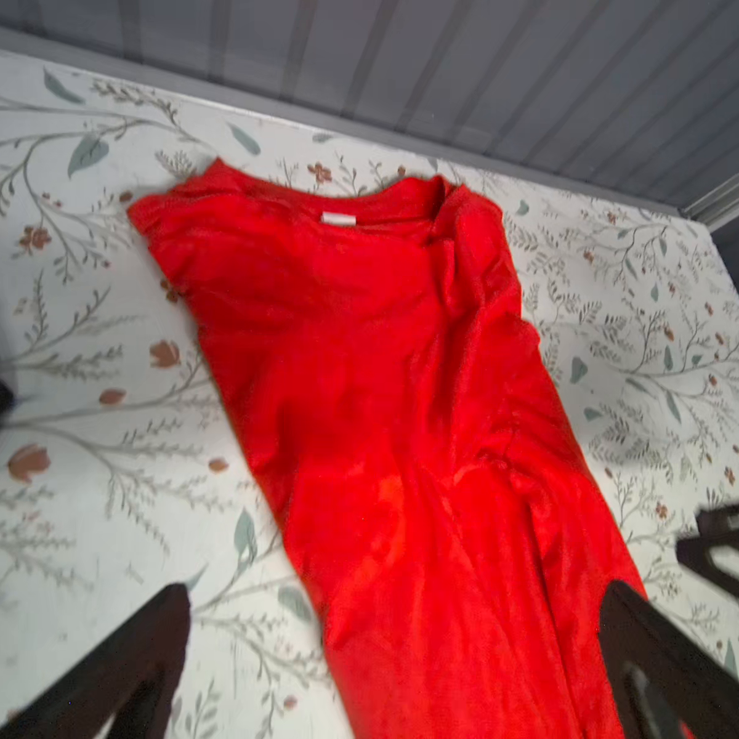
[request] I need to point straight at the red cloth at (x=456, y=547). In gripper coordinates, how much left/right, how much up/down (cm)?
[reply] 4.0 to the right and 11.5 down
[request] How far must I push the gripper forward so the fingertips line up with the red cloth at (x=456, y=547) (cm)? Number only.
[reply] 11.7
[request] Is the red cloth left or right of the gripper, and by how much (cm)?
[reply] 4.0 to the right
